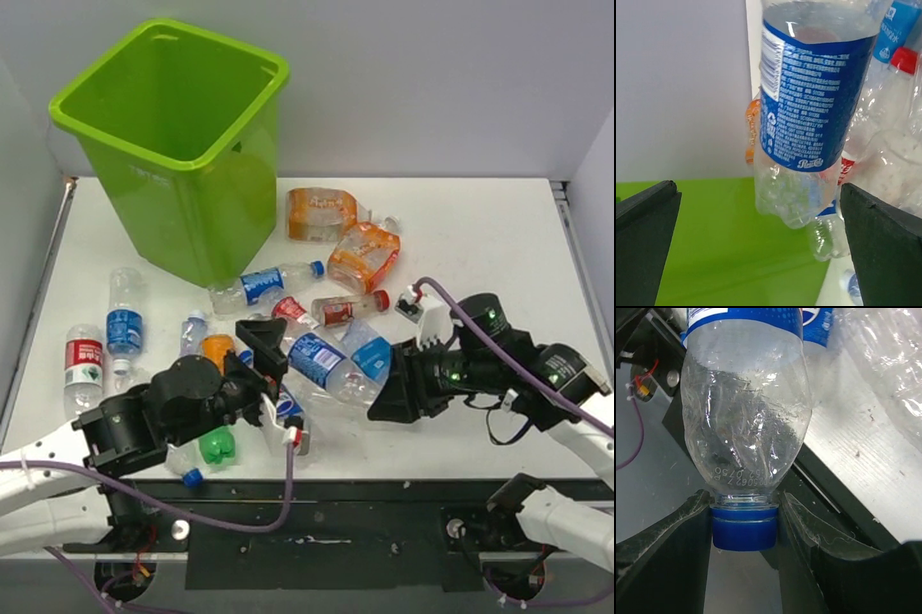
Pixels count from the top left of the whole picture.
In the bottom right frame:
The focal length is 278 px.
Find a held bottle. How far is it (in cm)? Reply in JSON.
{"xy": [745, 416], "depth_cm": 11.1}
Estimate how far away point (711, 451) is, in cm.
11.5
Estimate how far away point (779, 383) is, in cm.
11.5
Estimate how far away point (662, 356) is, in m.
0.486
